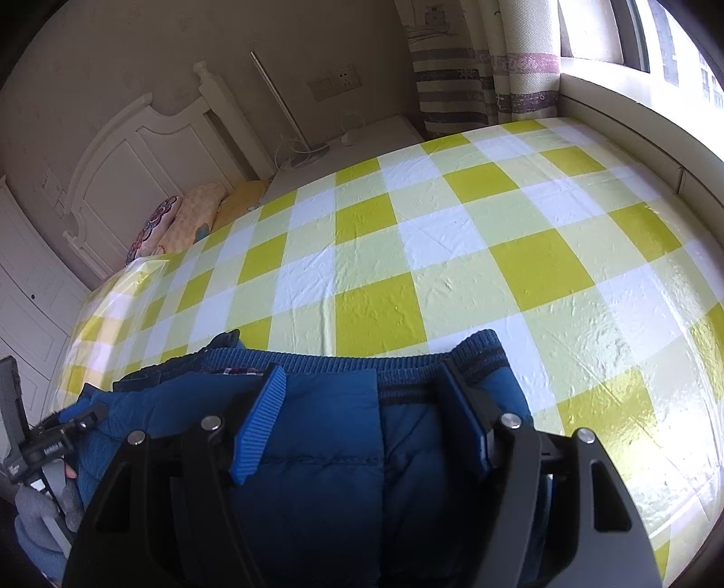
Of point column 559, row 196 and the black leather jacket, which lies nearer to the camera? can't see any black leather jacket
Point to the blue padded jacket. column 326, row 430
